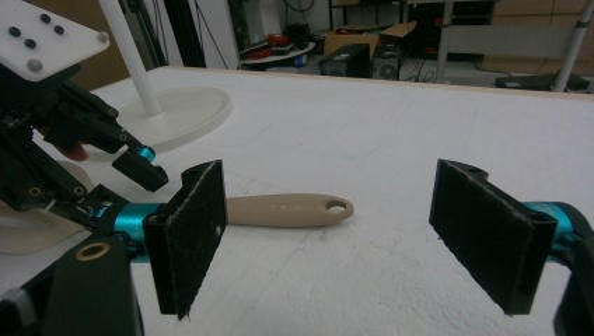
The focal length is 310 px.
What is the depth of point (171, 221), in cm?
6.6
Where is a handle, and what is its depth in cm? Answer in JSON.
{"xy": [285, 210], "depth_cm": 20.7}
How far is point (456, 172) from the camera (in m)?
0.089
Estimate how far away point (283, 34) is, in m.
3.112
